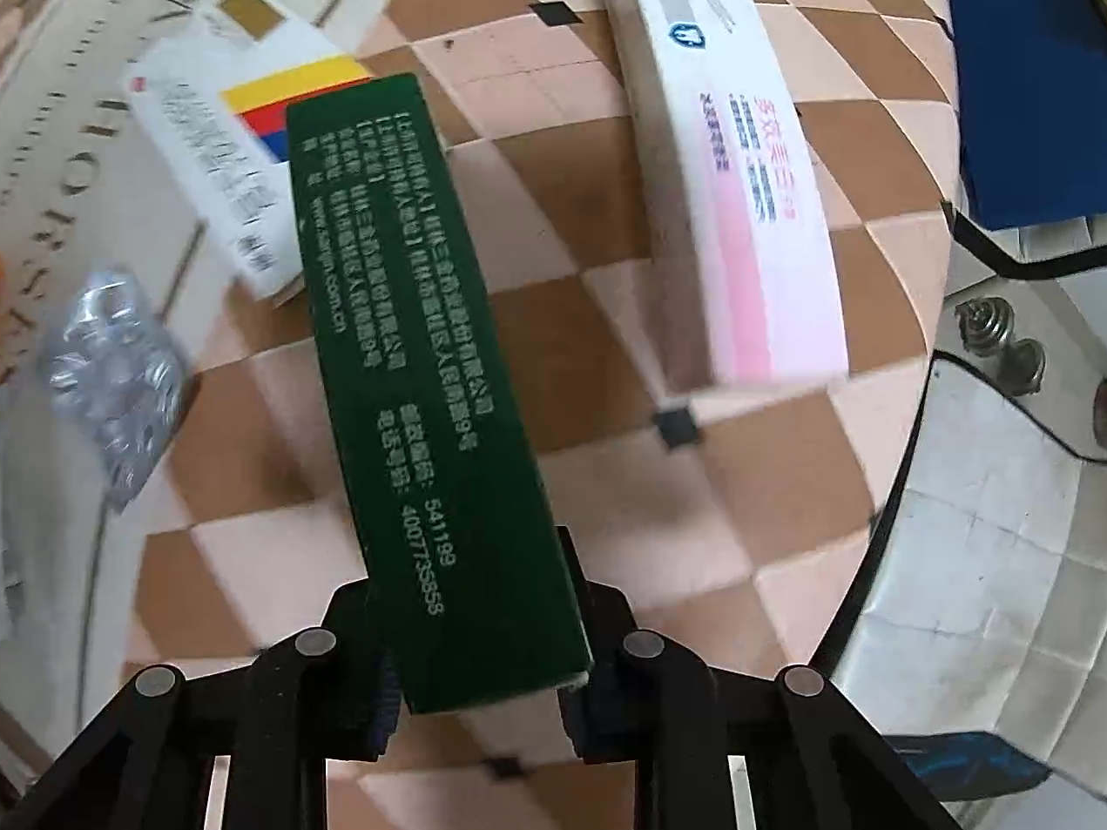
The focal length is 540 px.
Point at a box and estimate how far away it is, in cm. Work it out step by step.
Position in the image: (474, 600)
Opposite edges: (332, 423), (506, 371)
Span in the image = sqrt((506 - 332)^2 + (423 - 371)^2) = 182 px
Physical span ≈ 2.7 cm
Depth = focal length * physical span / span in the image = 540 * 2.7 / 182 = 8.0 cm
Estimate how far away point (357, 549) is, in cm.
13.7
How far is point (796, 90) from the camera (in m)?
0.125
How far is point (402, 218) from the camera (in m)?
0.084
